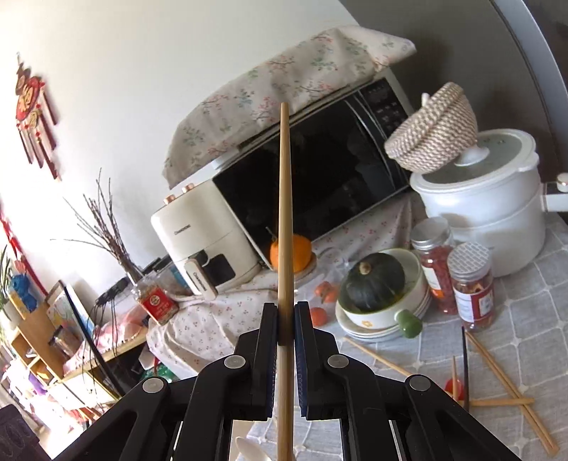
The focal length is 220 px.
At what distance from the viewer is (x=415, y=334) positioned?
306mm

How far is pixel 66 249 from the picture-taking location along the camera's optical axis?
0.953 m

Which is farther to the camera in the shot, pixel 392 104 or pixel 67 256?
pixel 67 256

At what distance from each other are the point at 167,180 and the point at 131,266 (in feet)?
1.968

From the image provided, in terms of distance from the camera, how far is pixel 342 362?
0.078 metres

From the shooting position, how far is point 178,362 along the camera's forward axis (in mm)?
701

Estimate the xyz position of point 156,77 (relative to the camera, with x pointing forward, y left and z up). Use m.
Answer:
(0.750, 0.484, 0.609)

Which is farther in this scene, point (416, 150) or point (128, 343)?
point (128, 343)

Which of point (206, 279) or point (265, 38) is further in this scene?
point (265, 38)

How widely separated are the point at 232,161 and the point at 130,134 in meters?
0.603

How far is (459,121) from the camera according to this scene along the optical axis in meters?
0.282

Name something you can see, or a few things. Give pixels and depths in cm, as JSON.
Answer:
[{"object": "wooden chopstick", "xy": [285, 213], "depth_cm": 14.0}]

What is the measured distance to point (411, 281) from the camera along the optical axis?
375 mm

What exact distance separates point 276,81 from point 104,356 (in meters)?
1.125

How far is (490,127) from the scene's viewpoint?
1.438 ft

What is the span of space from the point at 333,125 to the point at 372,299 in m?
0.367

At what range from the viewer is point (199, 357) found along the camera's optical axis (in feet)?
2.303

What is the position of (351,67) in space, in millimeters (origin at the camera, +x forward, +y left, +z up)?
(443, -137, 356)
